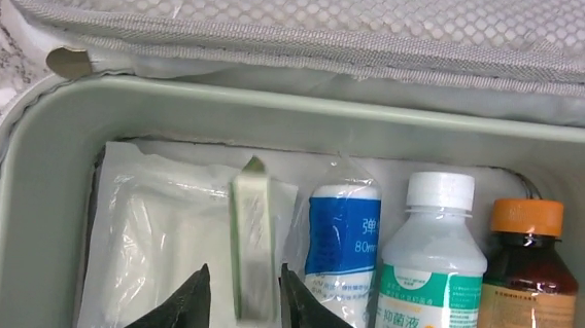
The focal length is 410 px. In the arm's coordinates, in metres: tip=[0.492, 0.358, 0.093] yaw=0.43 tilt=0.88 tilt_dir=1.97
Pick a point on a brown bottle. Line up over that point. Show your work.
Brown bottle: at (529, 285)
Going straight down, the gripper lands at: (245, 264)
Gap right in the picture: about 0.124 m
Gap up in the picture: about -0.008 m
Picture right, in the arm's axes = (cos(yaw), sin(yaw)) = (cos(0.43), sin(0.43)) = (0.909, 0.417)
Picture up, in the arm's axes = (-sin(yaw), cos(yaw)) = (-0.417, 0.909)
Move = gap right * picture right + gap up * picture up = 0.124 * (0.909, 0.417) + (-0.008) * (-0.417, 0.909) = (0.116, 0.044) m
Target = tip + move = (0.492, 0.358) + (0.116, 0.044) = (0.608, 0.402) m
Distance to move = sqrt(0.116^2 + 0.044^2) = 0.124 m
Lined up before the move (within 0.02 m)? 0.124 >= 0.02, so no
